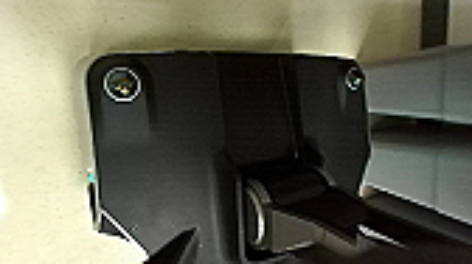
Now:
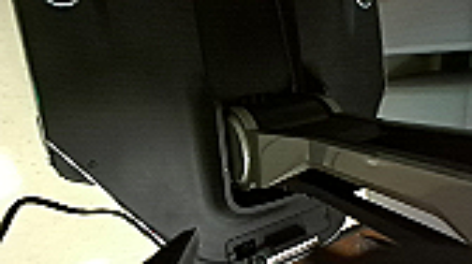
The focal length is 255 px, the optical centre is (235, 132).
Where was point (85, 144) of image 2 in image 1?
[129, 210]
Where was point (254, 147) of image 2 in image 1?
[268, 219]
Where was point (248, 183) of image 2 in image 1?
[260, 245]
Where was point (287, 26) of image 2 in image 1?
[291, 105]
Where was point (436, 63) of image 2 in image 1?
[412, 117]
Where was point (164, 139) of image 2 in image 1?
[192, 204]
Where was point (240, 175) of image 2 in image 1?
[254, 238]
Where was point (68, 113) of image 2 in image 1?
[118, 184]
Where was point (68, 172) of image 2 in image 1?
[111, 232]
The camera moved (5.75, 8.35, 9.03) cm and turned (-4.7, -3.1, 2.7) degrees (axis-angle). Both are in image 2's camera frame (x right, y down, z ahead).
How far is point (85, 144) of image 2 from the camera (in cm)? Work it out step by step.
In image 1: (129, 210)
Lens distortion: small
With the camera's turn undone = (129, 210) rotated by (4.7, 3.1, -2.7) degrees = (150, 191)
Parallax in x = 150 - 85 = 65 px
Pixels from centre = 150 - 235 = -85 px
Depth = (focal length * move right - pixels from centre * move ahead) / parallax = (255 * 5.75 - (-85) * 9.03) / 65 = (1466.25 - (-767.55)) / 65 = 2233.8 / 65 = 34.4 cm
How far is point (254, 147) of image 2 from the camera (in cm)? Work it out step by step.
In image 1: (268, 219)
Lens distortion: small
With the camera's turn undone = (268, 219) rotated by (4.7, 3.1, -2.7) degrees = (285, 195)
Parallax in y = 195 - 147 = 48 px
Pixels from centre = 195 - 132 = 63 px
Depth = (focal length * move down - pixels from centre * move ahead) / parallax = (255 * 8.35 - 63 * 9.03) / 48 = (2129.25 - 568.89) / 48 = 1560.36 / 48 = 32.5 cm
